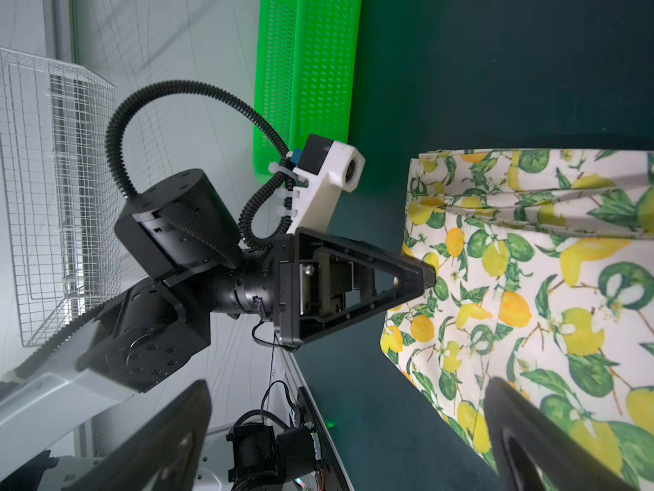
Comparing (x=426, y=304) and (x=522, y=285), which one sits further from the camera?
(x=426, y=304)

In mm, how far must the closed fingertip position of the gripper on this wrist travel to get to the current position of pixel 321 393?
420

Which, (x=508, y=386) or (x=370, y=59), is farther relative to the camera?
(x=370, y=59)

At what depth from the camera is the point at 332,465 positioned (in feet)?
1.337

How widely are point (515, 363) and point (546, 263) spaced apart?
2.40 inches

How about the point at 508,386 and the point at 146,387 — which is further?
the point at 146,387

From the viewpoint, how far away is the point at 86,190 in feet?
1.690

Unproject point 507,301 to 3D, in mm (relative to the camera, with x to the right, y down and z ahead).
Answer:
(116, 33, 169)

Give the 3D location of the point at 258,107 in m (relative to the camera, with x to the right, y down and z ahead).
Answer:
(-0.128, -0.246, 0.527)

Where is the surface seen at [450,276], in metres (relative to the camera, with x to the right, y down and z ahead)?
(0.095, 0.022, 0.206)

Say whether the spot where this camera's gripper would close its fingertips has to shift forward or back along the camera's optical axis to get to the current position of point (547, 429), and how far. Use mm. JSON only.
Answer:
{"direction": "back", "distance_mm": 28}

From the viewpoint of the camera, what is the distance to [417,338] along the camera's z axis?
0.784 feet

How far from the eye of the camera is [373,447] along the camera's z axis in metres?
0.334

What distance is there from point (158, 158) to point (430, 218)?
539 millimetres

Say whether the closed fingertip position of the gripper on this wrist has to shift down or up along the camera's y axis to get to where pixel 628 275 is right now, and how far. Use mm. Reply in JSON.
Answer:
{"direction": "up", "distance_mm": 35}

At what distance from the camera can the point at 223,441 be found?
0.401 m

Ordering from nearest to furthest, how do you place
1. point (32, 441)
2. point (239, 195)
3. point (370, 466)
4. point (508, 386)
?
1. point (508, 386)
2. point (32, 441)
3. point (370, 466)
4. point (239, 195)

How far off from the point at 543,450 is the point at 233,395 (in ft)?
2.776

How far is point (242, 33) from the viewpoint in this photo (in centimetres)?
53.5

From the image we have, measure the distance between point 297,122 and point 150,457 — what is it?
12.90 inches

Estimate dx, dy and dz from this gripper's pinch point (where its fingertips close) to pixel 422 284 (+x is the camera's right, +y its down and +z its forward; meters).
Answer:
(0.048, -0.028, 0.056)

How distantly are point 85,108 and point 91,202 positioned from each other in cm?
14.9

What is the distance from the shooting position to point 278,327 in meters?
0.167

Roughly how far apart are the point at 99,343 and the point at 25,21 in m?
0.527

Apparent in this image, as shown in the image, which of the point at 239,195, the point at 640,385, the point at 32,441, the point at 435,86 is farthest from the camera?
the point at 239,195

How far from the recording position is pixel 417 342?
0.783 feet

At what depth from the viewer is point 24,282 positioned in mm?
504
